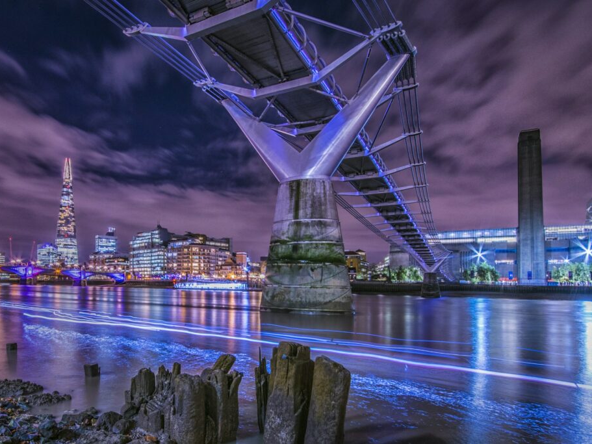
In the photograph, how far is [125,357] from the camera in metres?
10.5

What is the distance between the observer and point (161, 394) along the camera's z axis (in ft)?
18.0

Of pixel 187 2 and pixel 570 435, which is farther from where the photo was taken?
pixel 187 2

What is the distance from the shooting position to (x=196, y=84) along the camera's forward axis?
847 inches

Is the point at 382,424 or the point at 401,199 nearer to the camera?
the point at 382,424

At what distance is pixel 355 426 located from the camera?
17.8ft

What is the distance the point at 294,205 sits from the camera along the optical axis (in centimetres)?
1962

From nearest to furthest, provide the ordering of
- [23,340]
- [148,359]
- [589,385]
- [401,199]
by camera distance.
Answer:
[589,385], [148,359], [23,340], [401,199]

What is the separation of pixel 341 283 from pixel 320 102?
1200cm

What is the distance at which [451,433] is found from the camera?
5.11 metres

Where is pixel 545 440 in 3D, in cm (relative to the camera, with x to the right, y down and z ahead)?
(334, 292, 491)

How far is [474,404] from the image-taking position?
6.31 m

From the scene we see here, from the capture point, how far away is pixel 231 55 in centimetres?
2011

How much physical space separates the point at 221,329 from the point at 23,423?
11.4m

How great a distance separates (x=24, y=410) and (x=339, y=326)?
477 inches

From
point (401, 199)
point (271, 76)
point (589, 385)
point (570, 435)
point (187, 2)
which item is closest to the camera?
point (570, 435)

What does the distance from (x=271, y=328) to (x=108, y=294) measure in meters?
56.5

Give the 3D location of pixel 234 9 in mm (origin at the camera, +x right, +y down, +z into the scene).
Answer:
(-2563, -8879, 15761)

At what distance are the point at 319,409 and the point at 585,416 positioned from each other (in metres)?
4.68

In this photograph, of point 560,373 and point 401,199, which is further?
point 401,199

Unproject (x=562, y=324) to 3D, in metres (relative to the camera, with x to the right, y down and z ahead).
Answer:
(15.67, 6.03, 21.50)

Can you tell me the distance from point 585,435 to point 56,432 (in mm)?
7166

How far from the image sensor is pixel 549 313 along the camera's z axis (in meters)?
30.5
